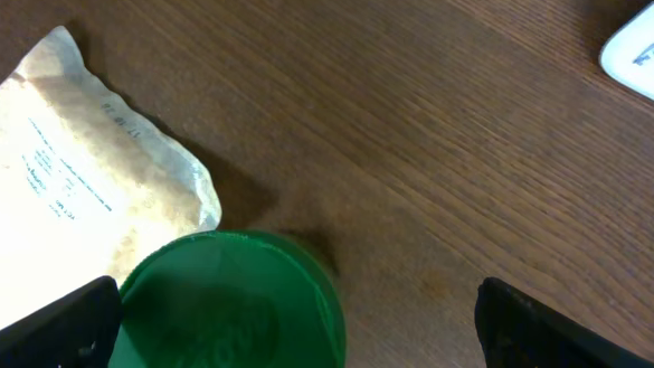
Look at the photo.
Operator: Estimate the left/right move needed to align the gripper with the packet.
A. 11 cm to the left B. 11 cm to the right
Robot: A.
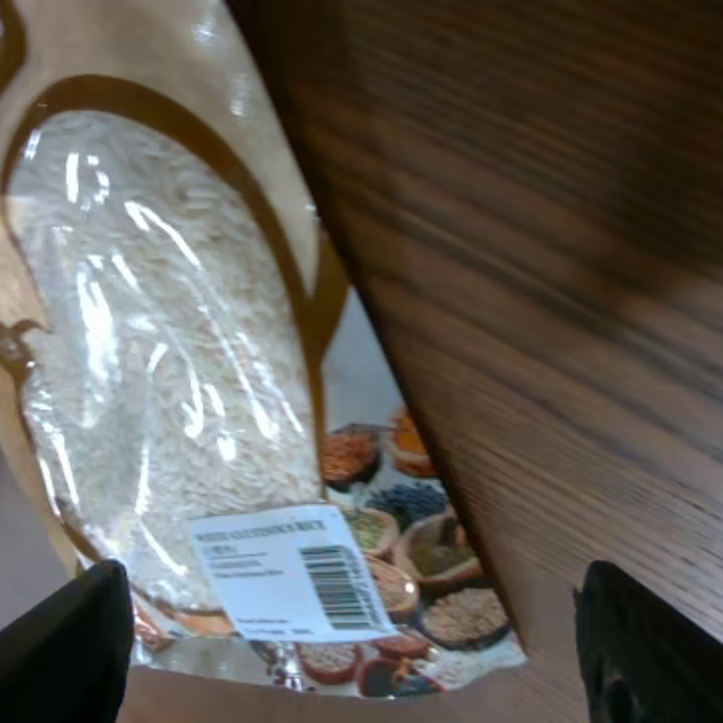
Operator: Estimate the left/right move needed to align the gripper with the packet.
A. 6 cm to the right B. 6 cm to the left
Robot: B.
